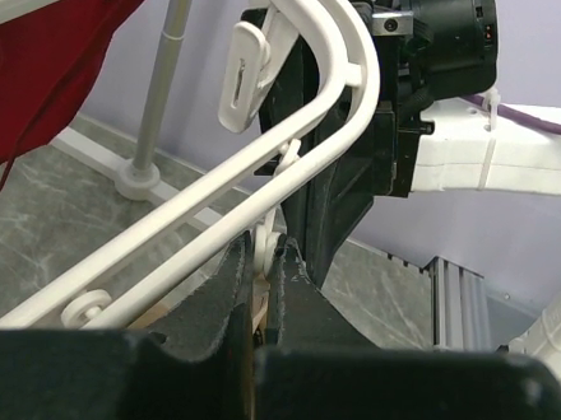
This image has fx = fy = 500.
What's the camera's distance to the spot at pixel 355,283? Answer in a sentence.

The camera is 74.0 centimeters from the spot at pixel 355,283.

From where this photo was taken, how far away is the spot at pixel 529,169? Tell me briefly.

Roughly 33.6 centimeters.

how far apart the spot at pixel 355,283 and the spot at pixel 529,169
Answer in a sentence.

It comes to 43.1 centimeters.

Depth of the spot at pixel 106,122 from the viewer? Answer in a sentence.

It's about 81.4 centimeters away.

Estimate how far from the lens the spot at pixel 471,252 is. Tell me briefly.

Depth: 83.1 centimeters.

